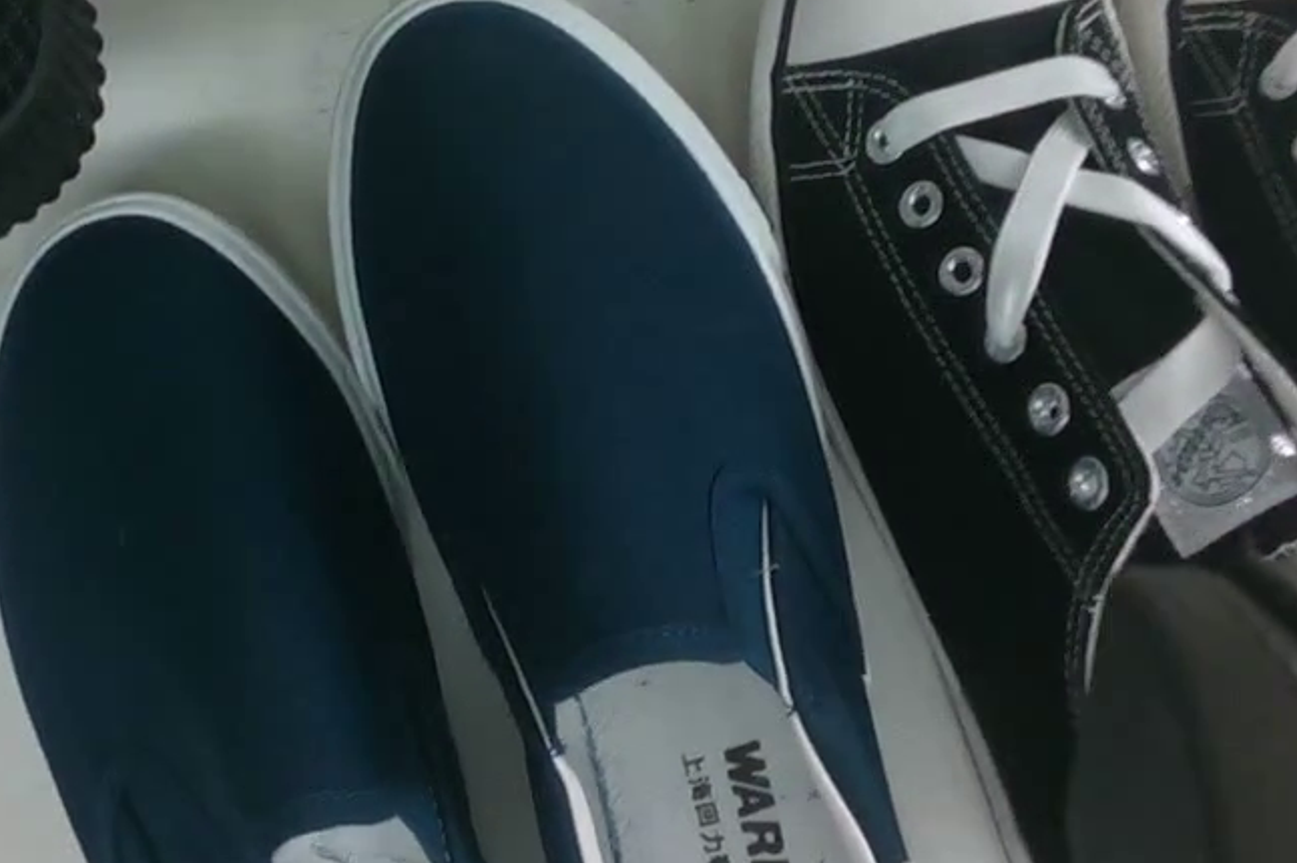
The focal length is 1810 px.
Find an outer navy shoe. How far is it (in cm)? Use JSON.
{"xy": [569, 328], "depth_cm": 36.5}
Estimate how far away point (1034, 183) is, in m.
0.38
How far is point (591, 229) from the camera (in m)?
0.38
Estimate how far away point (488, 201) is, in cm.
38.0
